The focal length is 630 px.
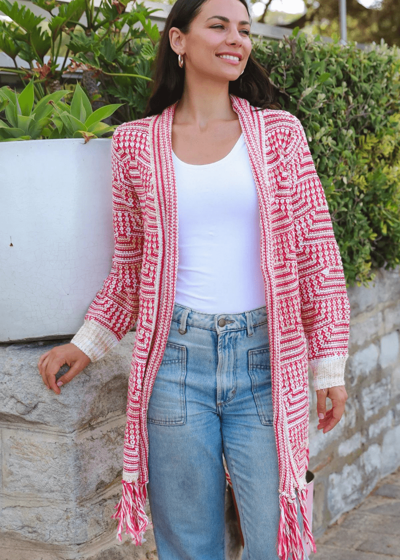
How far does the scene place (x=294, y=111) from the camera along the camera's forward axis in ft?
9.38

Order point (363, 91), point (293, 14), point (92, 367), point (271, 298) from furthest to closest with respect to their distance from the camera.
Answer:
point (293, 14), point (363, 91), point (92, 367), point (271, 298)

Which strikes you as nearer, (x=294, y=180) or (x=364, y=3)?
(x=294, y=180)

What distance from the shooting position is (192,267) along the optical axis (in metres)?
1.72

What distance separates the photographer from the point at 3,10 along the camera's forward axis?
230 centimetres

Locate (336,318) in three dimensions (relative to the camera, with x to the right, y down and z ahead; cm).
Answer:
(37, 10, 171)

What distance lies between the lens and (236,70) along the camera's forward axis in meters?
1.74

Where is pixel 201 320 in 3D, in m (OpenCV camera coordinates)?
(0.00, 0.11, 1.67)

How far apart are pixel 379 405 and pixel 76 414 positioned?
2.45 m

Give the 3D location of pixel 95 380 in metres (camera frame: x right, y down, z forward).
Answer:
(-0.33, 0.32, 1.97)

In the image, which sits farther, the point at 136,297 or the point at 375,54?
the point at 375,54

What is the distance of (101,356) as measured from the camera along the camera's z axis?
1908 mm

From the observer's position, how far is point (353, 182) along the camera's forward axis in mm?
3150

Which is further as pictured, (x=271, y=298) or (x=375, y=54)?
(x=375, y=54)

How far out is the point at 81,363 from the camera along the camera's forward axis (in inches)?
73.8

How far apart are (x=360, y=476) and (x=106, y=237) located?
2457mm

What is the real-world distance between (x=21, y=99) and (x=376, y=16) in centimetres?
462

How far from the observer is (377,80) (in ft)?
10.6

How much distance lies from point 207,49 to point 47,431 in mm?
1235

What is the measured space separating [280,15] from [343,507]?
11.7 ft

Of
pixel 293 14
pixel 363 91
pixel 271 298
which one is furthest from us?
pixel 293 14

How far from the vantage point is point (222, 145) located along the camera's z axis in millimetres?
1740

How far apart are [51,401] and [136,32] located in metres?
1.61
